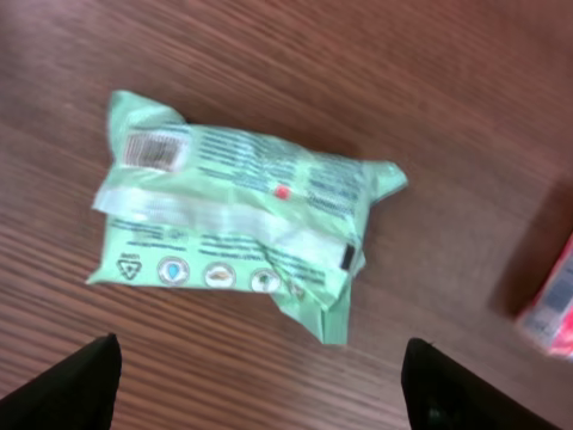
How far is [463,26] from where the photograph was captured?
175 mm

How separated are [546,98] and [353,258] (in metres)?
0.121

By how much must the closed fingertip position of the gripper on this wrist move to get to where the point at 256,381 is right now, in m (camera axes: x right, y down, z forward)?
(-0.011, 0.057, 0.117)

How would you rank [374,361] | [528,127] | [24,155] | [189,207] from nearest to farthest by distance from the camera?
[189,207], [24,155], [528,127], [374,361]

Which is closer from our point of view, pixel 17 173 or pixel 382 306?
pixel 17 173

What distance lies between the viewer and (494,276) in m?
0.209

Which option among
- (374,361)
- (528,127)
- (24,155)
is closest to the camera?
(24,155)

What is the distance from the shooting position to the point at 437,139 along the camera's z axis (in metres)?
0.187

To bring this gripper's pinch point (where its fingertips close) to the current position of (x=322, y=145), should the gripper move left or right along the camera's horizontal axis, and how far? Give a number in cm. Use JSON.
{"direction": "right", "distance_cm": 2.3}

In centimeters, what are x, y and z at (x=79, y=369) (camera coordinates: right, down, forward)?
(-4.0, 3.0, 7.2)

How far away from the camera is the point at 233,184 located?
150 mm

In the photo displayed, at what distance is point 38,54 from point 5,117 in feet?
0.106

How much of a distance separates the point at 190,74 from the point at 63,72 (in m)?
0.055

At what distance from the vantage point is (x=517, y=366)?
22.6 centimetres

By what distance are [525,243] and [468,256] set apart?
0.099 ft

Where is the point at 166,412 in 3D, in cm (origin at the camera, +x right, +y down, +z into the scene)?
(-6.7, 11.0, 21.1)

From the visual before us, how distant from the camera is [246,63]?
0.555ft

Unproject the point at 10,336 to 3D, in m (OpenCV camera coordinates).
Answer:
(-0.144, 0.063, 0.191)

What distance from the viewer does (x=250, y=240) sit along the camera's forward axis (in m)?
0.156

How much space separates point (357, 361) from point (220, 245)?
11.2 cm

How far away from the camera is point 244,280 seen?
0.161m

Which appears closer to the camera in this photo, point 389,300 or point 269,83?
point 269,83

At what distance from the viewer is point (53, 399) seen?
0.063 metres

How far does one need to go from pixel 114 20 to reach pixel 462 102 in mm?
159

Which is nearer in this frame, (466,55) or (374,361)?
(466,55)

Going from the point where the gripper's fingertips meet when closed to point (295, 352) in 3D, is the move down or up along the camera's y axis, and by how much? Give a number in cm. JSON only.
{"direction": "down", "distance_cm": 4.0}

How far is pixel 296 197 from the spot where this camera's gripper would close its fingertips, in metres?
0.073
